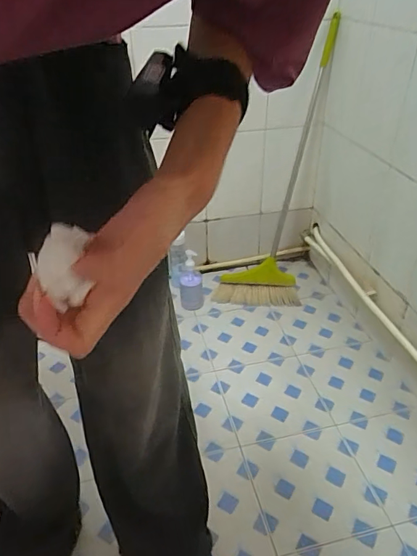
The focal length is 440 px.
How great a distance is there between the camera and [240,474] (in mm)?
1020

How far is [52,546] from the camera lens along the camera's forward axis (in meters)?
0.750

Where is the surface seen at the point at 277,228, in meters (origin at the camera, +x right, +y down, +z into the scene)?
(0.235, -0.168, 1.507)

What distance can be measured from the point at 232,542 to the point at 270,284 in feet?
2.813

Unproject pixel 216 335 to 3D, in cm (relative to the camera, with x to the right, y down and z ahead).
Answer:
(2.7, 18.2, 141.4)

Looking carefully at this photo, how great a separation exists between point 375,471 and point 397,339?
364 millimetres

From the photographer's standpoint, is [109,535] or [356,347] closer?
[109,535]

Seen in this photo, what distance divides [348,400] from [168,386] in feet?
2.155

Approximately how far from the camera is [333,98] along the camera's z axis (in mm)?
1479

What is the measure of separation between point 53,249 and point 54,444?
25.88 inches

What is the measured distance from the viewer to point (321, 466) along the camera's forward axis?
1.031 meters

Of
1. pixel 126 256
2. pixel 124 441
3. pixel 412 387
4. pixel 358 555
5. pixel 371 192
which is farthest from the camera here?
pixel 371 192

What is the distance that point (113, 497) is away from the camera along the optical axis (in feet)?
2.503

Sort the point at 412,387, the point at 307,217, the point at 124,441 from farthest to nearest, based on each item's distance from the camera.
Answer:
the point at 307,217
the point at 412,387
the point at 124,441

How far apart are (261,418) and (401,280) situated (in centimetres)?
52.4

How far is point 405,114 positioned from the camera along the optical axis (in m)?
1.073

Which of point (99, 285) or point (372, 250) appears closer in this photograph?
point (99, 285)

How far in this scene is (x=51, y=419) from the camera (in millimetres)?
813

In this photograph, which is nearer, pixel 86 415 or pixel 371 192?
pixel 86 415

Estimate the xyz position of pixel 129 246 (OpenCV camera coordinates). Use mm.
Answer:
(-44, -18, 249)

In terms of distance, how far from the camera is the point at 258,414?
1157 millimetres

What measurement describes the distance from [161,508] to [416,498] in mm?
577

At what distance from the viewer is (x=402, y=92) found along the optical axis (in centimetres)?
107.9
